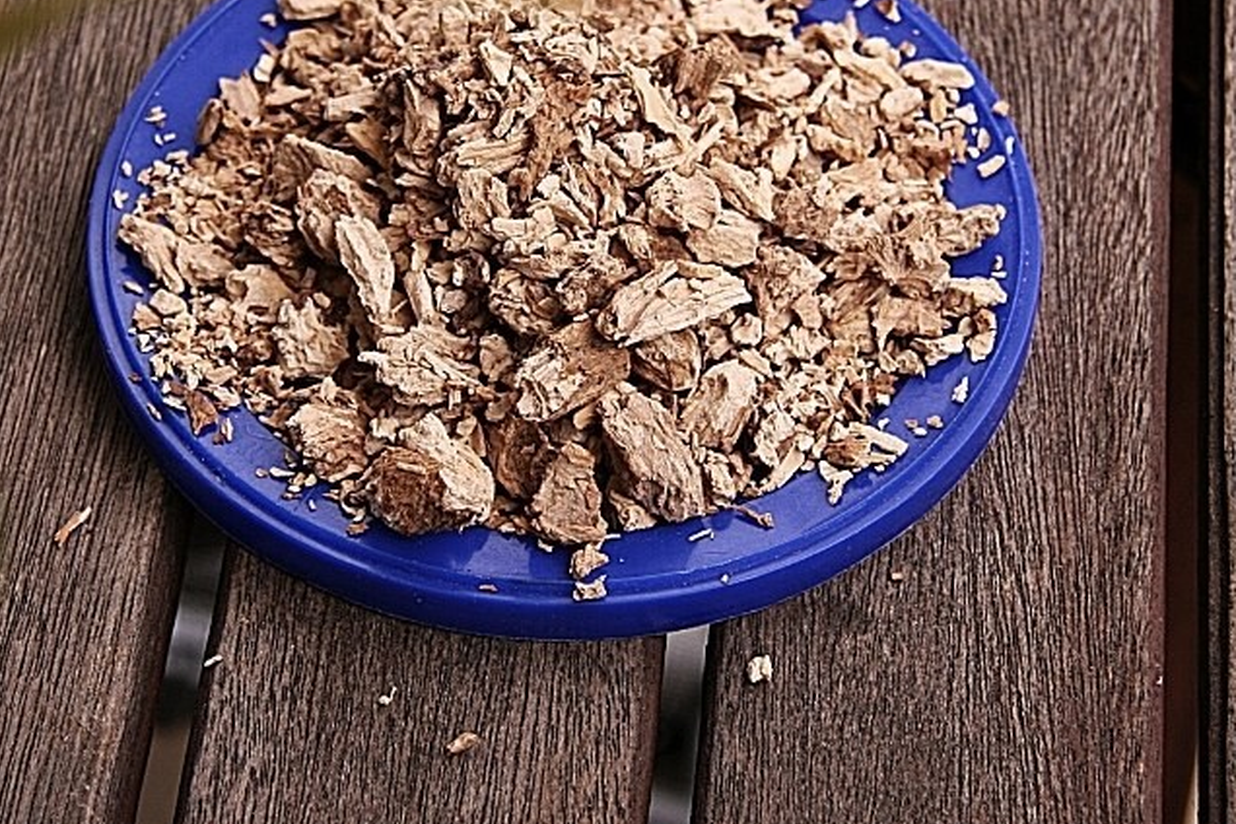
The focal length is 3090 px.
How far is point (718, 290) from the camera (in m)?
0.438
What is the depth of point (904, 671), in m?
0.449
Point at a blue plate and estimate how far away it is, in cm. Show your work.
Position in the image: (515, 564)
Endpoints: (96, 276), (990, 432)
Size in pixels = sqrt((990 - 96)^2 + (432 - 276)^2) = 908 px
True size: about 13.0 cm
Depth = focal length * true size / size in pixels = 3090 * 13.0 / 908 = 44.2 cm
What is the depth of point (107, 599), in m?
0.456
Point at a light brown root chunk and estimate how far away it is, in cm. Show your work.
Position in the image: (428, 482)
Endpoints: (368, 479), (494, 486)
Size in pixels = sqrt((494 - 368)^2 + (486 - 479)^2) = 126 px
True size: about 1.8 cm
Depth = focal length * true size / size in pixels = 3090 * 1.8 / 126 = 44.1 cm
